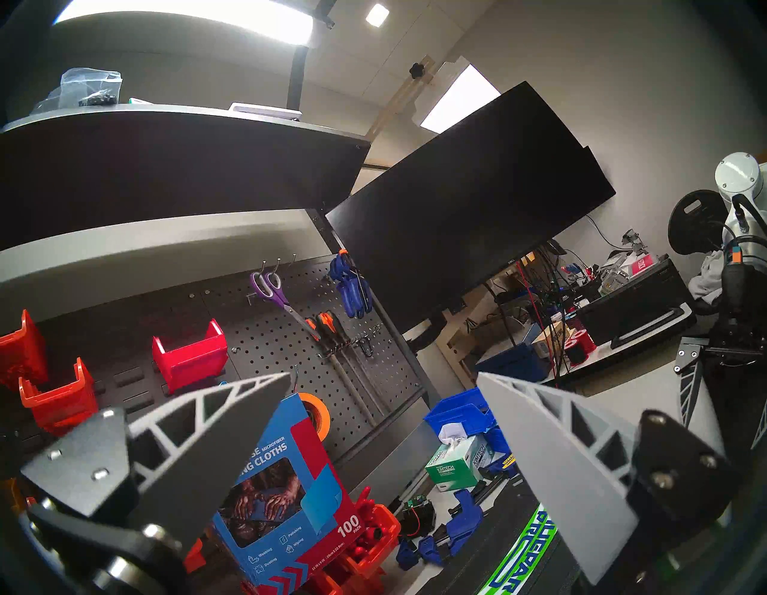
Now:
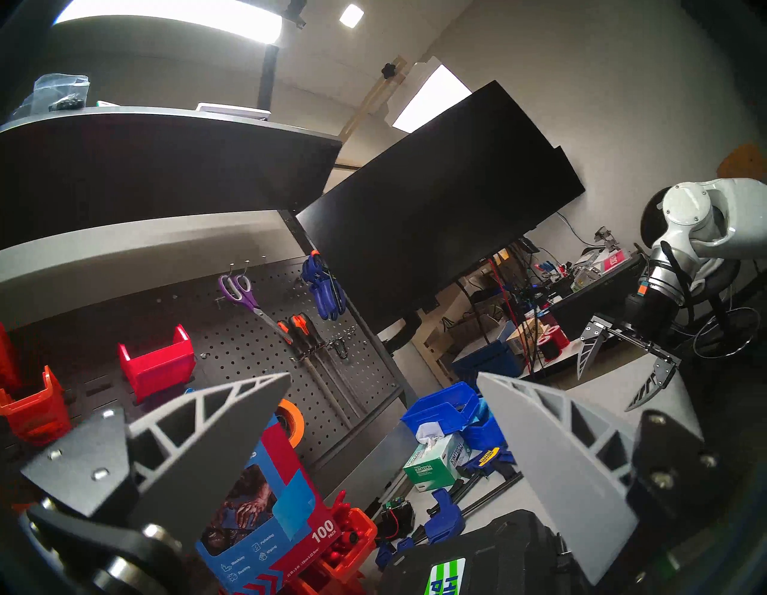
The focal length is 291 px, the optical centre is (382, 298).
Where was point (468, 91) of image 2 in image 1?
[497, 92]
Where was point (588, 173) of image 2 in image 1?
[615, 174]
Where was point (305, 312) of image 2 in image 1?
[331, 310]
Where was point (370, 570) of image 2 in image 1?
[391, 567]
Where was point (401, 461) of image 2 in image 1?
[423, 460]
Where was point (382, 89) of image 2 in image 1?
[409, 89]
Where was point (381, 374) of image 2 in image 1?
[404, 373]
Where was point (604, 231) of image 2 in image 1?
[631, 234]
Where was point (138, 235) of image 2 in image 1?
[170, 232]
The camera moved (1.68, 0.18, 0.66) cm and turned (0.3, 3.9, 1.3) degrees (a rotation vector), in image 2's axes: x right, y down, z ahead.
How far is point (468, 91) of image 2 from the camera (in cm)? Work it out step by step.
Match in image 1: (497, 92)
Lens distortion: too large to triangulate
Depth ≈ 110.3 cm
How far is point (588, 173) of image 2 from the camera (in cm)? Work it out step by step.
Match in image 1: (615, 174)
Lens distortion: too large to triangulate
Depth ≈ 183.9 cm
